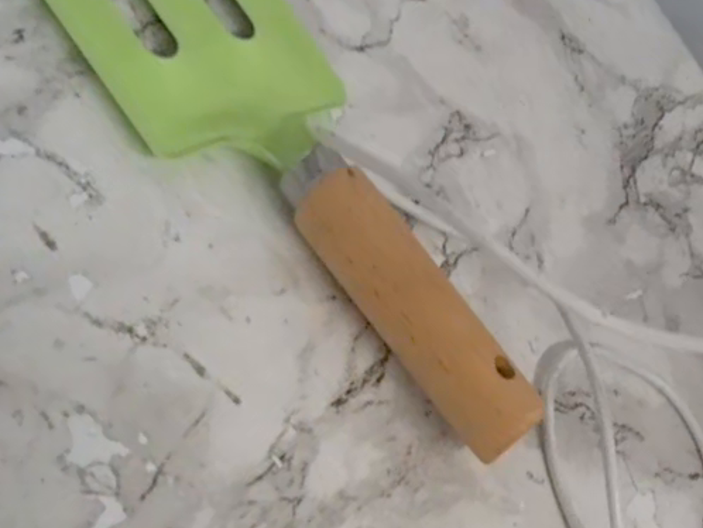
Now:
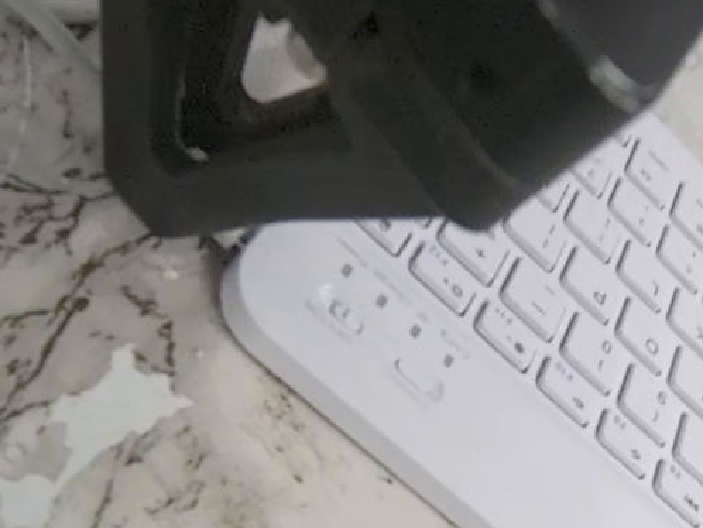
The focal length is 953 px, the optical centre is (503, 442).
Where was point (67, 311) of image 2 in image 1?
out of view
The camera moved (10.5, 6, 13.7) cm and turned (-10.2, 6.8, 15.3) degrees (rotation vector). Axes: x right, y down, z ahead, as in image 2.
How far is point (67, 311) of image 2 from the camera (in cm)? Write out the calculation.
Same point in image 1: out of view, so can't triangulate
Depth ≈ 14.6 cm
